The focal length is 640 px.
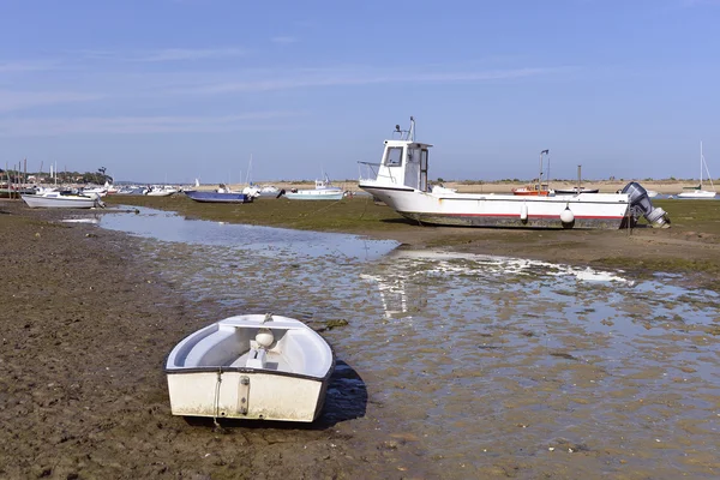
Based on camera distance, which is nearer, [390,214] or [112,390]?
[112,390]

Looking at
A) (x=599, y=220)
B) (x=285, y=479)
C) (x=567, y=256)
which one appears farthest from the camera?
(x=599, y=220)

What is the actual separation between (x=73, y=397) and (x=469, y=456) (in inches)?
169

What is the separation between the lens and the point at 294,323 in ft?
27.1

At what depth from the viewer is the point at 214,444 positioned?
19.4ft

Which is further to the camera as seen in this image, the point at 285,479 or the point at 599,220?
the point at 599,220

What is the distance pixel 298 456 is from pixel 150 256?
1659 centimetres

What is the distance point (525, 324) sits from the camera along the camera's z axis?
11.1 meters

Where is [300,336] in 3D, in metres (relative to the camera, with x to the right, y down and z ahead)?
(-0.74, 1.21, 8.00)

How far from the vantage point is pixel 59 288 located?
44.8 feet

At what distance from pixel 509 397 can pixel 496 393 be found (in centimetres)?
21

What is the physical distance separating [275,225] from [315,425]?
106 feet

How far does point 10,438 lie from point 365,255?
55.1ft

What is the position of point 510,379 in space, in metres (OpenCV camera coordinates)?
(1.90, 1.76, 8.05)

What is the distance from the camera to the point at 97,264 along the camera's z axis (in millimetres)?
18016

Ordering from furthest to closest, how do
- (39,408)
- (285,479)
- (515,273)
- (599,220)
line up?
(599,220) → (515,273) → (39,408) → (285,479)

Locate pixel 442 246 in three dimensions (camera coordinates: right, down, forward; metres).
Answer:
(3.21, 0.26, 24.92)

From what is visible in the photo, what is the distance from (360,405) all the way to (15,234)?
2305 centimetres

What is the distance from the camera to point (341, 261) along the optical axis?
20406 millimetres

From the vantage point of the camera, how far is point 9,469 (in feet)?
17.1

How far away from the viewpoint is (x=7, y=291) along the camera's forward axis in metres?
13.0

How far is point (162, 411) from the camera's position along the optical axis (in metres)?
6.70

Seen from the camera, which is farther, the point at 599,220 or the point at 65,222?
the point at 65,222
